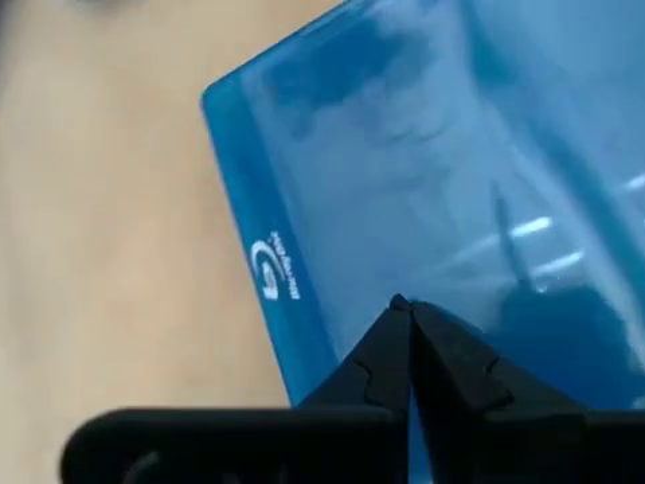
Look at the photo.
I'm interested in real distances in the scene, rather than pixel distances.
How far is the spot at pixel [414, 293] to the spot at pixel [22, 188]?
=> 18.0 centimetres.
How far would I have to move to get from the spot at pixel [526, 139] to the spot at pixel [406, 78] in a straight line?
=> 3.9 centimetres.
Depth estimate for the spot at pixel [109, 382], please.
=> 16.2 centimetres.
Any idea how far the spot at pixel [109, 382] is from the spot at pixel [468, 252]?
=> 13.3 centimetres.
